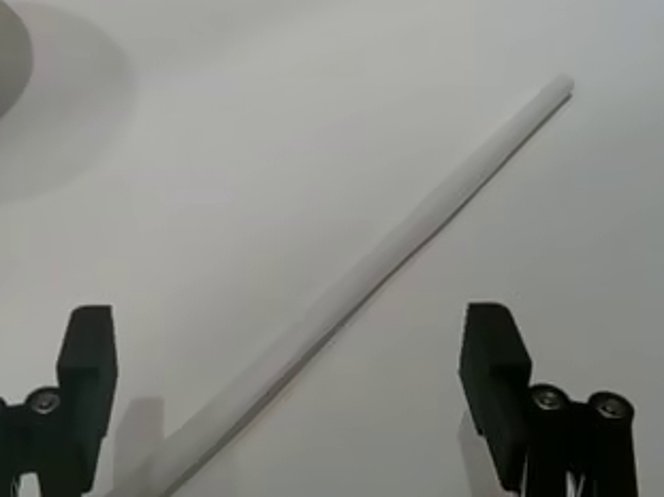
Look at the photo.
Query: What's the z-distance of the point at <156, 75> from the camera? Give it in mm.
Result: 282 millimetres
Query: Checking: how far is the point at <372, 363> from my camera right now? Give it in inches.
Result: 9.1 inches
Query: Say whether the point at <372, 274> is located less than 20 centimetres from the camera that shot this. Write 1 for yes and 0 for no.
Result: 0
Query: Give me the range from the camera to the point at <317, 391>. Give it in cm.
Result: 22.3 centimetres
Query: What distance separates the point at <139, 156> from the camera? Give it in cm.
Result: 25.8 centimetres
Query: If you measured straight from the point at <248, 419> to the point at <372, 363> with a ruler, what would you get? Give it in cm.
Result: 3.7 centimetres
